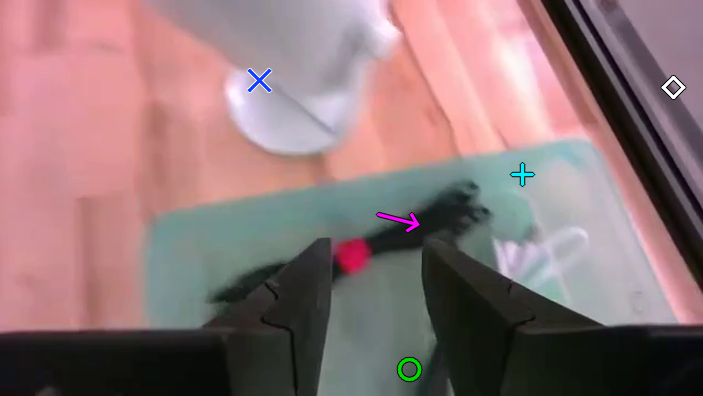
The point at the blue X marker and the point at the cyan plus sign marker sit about 8 inches from each other.
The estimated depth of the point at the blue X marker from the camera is 11 inches.
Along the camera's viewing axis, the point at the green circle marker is 9 inches out.
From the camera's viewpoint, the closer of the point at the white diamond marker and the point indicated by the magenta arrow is the point indicated by the magenta arrow.
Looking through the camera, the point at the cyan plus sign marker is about 10 inches away.
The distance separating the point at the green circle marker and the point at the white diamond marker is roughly 12 inches.
